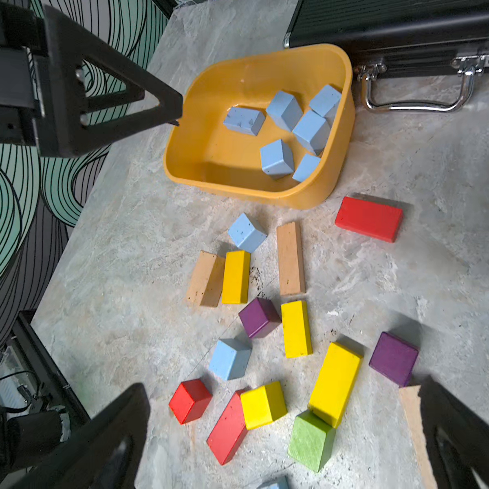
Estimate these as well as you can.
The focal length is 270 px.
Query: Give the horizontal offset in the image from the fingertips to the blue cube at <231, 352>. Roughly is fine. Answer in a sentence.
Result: To line the gripper up with the blue cube at <231, 352>, it needs to move 2 inches left.
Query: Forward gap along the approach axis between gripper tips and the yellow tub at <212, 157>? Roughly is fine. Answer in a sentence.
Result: In the pointing direction, the distance still to close between the jaws and the yellow tub at <212, 157> is 14 inches.
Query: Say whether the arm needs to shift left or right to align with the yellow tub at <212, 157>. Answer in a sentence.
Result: Relative to my fingers, the yellow tub at <212, 157> is on my left.
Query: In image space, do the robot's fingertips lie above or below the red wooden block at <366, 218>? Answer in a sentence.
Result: The robot's fingertips appear below the red wooden block at <366, 218> in the picture.
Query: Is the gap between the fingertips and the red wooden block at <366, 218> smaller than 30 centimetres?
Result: yes
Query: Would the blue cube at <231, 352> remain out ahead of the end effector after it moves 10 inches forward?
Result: no
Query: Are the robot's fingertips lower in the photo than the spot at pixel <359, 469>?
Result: No.
